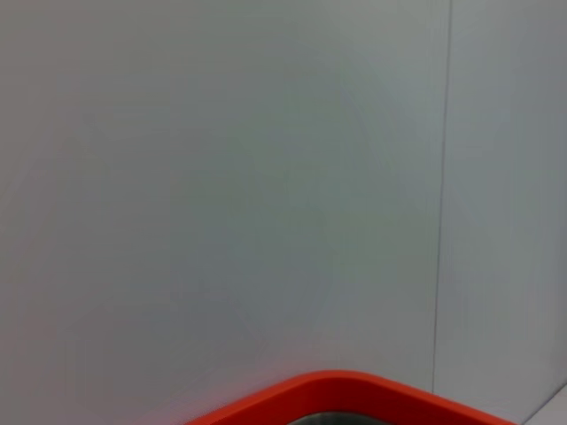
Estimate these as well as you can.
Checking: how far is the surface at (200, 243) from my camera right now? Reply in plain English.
The z-distance from the camera to the surface at (200, 243) is 10.9in.
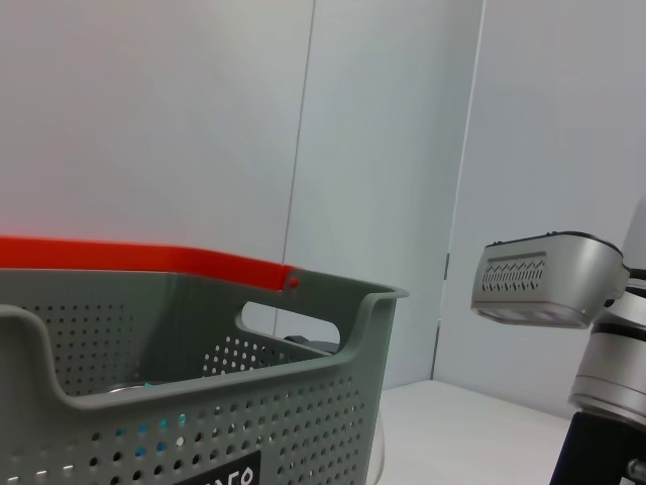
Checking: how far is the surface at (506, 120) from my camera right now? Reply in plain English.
The z-distance from the camera to the surface at (506, 120) is 37.3in.
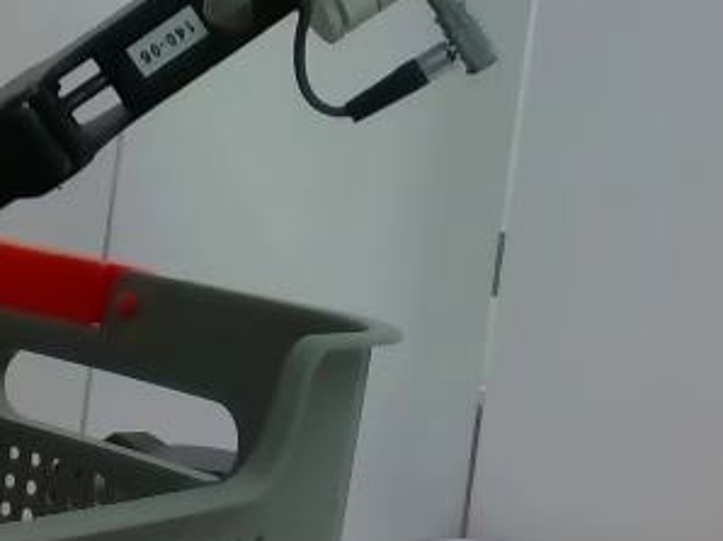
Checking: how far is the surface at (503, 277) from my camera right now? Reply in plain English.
The z-distance from the camera to the surface at (503, 277) is 40.0in.
